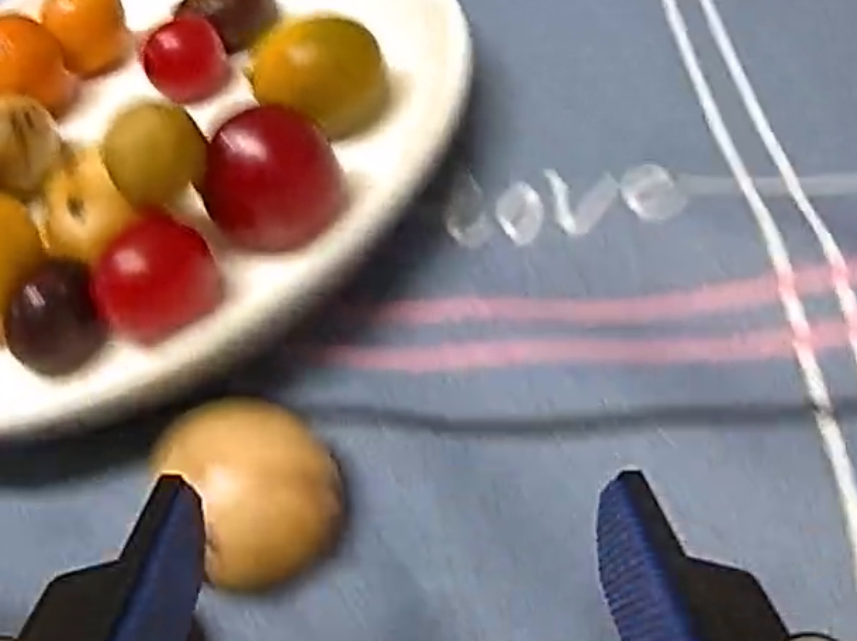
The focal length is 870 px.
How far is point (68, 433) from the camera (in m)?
0.210
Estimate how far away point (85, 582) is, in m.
0.092
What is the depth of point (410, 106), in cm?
25.9
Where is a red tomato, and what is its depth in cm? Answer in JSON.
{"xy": [155, 279], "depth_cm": 20.5}
